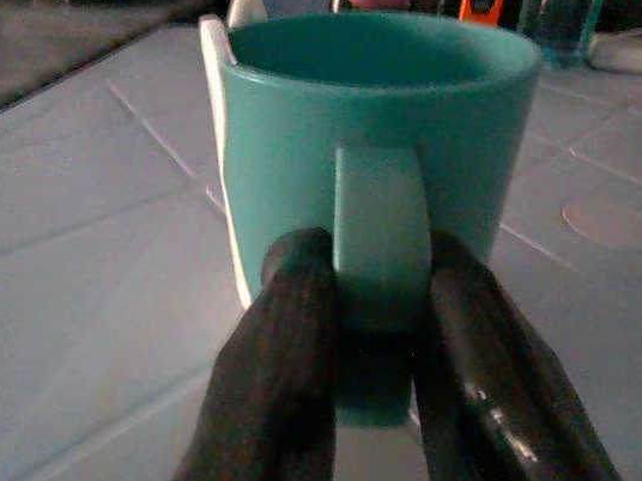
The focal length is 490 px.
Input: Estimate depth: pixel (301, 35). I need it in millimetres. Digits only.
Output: 155
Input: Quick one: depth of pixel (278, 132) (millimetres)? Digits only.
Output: 90
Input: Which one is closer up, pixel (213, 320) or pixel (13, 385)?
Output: pixel (13, 385)
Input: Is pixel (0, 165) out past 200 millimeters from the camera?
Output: Yes
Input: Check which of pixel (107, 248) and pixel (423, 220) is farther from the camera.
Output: pixel (107, 248)
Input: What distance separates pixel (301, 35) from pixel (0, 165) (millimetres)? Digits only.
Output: 197
